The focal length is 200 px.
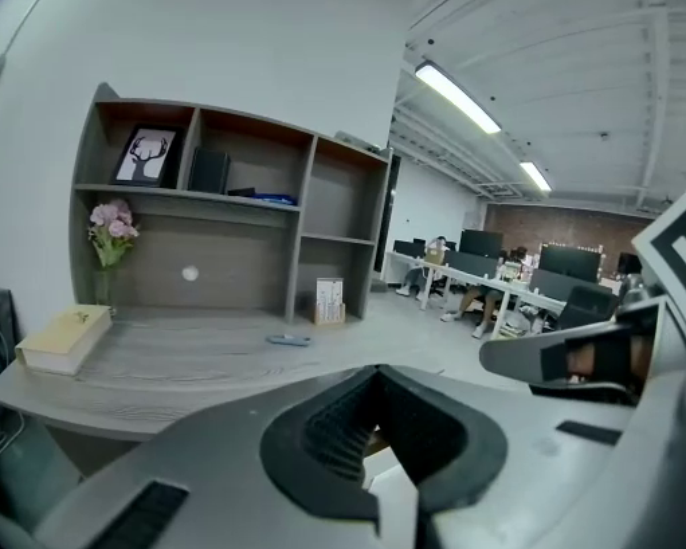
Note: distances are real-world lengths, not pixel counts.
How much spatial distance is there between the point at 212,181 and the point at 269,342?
1.420ft

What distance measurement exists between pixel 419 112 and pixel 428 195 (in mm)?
1954

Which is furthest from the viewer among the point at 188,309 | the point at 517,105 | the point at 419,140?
the point at 419,140

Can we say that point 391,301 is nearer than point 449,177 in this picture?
Yes

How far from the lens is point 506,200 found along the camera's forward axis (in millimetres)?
3820

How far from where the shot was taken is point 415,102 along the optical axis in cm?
198.5

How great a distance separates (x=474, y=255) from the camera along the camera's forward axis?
2.201 meters

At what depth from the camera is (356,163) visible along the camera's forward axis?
2.122 feet

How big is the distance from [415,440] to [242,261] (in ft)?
2.171

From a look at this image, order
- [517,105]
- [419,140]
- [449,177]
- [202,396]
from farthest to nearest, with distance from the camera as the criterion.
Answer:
[449,177]
[419,140]
[517,105]
[202,396]

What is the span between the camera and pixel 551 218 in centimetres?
291.3

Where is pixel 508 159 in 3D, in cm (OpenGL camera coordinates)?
(282.5, 203.3, -253.0)

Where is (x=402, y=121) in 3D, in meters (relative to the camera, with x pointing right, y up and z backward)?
(0.769, 2.143, -2.321)

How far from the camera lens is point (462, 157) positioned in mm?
2879

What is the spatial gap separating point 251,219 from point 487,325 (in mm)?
3178

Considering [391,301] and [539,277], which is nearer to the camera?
[539,277]

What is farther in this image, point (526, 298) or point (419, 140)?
point (419, 140)

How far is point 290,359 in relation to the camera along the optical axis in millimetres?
442

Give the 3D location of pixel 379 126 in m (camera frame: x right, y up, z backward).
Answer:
(0.127, 0.576, -0.670)

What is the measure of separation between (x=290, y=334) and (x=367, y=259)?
343mm

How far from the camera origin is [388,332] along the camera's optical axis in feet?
2.090

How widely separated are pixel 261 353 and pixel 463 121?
10.993 ft

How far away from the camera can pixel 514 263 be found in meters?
1.780
